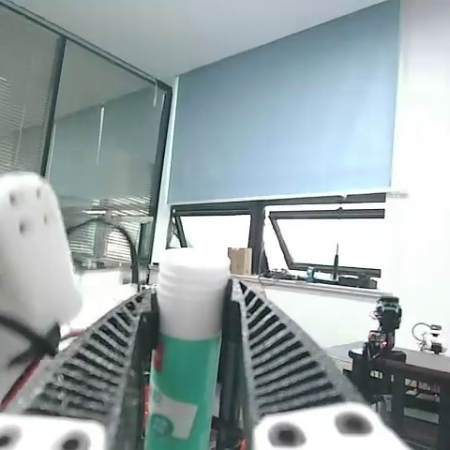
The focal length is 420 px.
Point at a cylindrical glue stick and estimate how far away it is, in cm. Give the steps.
Position in the image: (185, 376)
Opposite edges: (156, 347), (219, 353)
Span in pixels = √((219 - 156)² + (353 - 347)²) = 63 px
Physical span ≈ 1.9 cm
Distance = focal length · physical span / span in pixels = 420 · 1.9 / 63 = 12.7 cm
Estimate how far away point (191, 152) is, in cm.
324.6
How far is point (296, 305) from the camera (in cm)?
240.1
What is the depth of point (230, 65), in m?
3.082
